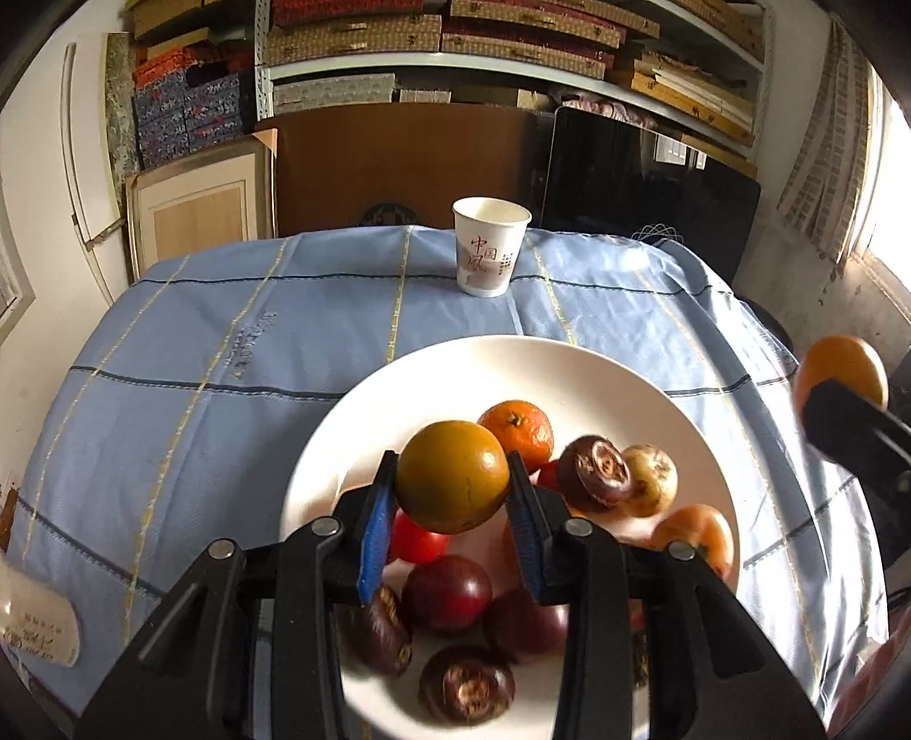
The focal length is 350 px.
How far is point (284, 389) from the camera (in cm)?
24.2
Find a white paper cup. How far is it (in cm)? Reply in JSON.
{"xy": [491, 227], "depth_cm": 28.2}
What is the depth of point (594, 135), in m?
0.82
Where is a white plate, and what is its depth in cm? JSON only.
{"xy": [586, 394], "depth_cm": 23.6}
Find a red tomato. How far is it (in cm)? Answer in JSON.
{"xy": [415, 546], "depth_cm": 12.9}
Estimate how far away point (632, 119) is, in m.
0.91
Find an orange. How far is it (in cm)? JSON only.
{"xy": [520, 425], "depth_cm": 18.0}
